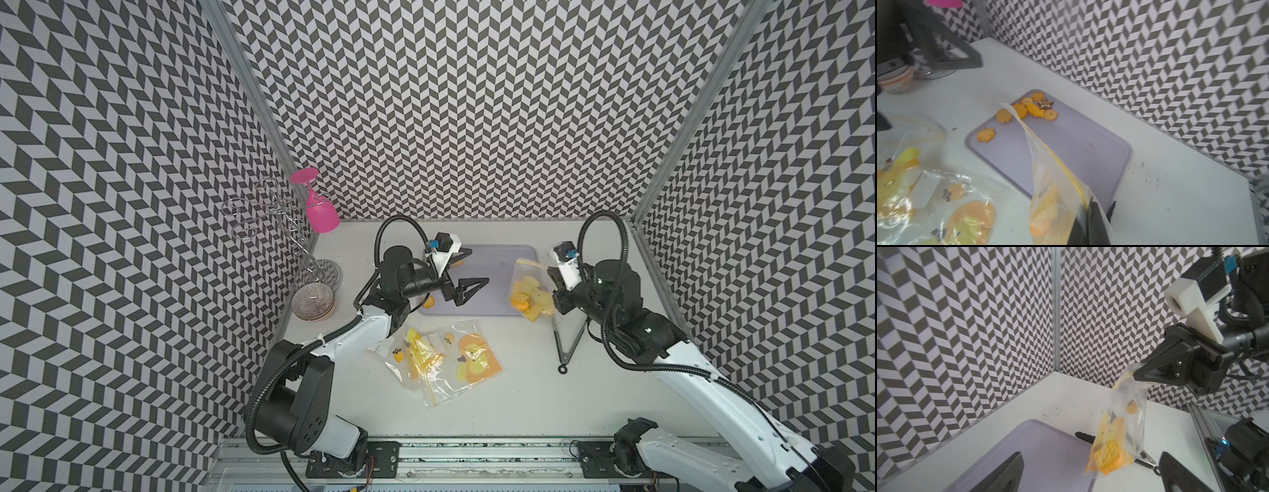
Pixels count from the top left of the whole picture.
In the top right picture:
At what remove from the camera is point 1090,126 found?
0.49 m

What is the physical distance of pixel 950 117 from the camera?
419 millimetres

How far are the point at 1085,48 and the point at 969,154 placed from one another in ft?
1.47

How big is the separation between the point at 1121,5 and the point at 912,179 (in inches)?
24.13

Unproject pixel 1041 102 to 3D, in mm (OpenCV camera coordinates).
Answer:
(-103, -63, 507)

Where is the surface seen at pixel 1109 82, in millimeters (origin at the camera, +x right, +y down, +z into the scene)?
(129, -130, 536)

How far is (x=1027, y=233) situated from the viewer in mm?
297

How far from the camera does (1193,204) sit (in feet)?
1.31

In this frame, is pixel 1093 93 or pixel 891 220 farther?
pixel 1093 93

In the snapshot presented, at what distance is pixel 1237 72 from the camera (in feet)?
1.16

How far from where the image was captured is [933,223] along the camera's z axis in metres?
0.28

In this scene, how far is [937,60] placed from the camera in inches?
7.11

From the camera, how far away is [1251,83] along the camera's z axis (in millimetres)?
351

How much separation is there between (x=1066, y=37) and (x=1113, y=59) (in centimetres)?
18.1

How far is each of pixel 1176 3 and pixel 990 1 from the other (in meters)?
0.66

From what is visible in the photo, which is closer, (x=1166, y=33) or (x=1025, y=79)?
(x=1166, y=33)

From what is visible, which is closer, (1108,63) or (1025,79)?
(1108,63)
